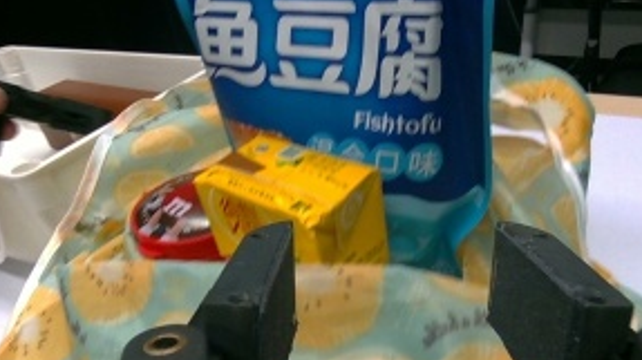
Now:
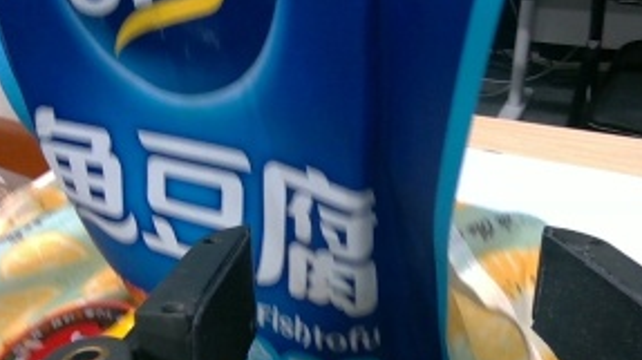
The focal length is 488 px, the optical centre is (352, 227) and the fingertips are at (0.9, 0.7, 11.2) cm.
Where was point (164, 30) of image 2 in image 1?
out of view
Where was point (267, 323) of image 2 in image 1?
[361, 124]
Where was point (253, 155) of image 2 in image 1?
out of view
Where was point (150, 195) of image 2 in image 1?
[279, 45]
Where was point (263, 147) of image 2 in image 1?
out of view
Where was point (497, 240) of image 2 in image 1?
[517, 75]
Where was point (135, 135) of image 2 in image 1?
[271, 2]
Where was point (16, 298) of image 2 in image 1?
[139, 174]
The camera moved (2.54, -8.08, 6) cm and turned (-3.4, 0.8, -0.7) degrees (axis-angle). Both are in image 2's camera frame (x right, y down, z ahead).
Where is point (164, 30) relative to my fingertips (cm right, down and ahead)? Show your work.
In image 1: out of view, so can't triangulate
Depth ≈ 11.8 cm
Right of the camera = (x − centre x) × depth / focal length = (164 − 352) × 11.8 / 488 = -4.5 cm
Down from the camera = (y − centre y) × depth / focal length = (30 − 227) × 11.8 / 488 = -4.8 cm
From the fingertips = (right, down, depth) − fingertips = (-4.5, -4.8, 11.8) − (0.9, 0.7, 11.2) = (-5.4, -5.5, 0.6) cm
Would closing now pinch that exact spot? no
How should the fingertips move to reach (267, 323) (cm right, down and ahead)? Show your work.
In image 1: (361, 124)
Lens distortion: small
Without the rotation = (361, 124) rotated by (3.4, -0.8, 0.7) degrees = (356, 93)
Shift in y = 93 − 323 = -230 px
Pixels from centre = 93 − 227 = -134 px
Depth = (focal length × move down − pixels from centre × move ahead) / shift = (488 × (-8.08) − (-134) × 6) / (-230) = (-3943.04 − (-804)) / (-230) = -3139.04 / (-230) = 13.6 cm
Right of the camera = (x − centre x) × depth / focal length = (267 − 352) × 13.6 / 488 = -2.4 cm
Down from the camera = (y − centre y) × depth / focal length = (323 − 227) × 13.6 / 488 = 2.7 cm
From the fingertips = (right, down, depth) − fingertips = (-2.4, 2.7, 13.6) − (0.9, 0.7, 11.2) = (-3.3, 2.0, 2.4) cm
Would closing now pinch that exact spot? no
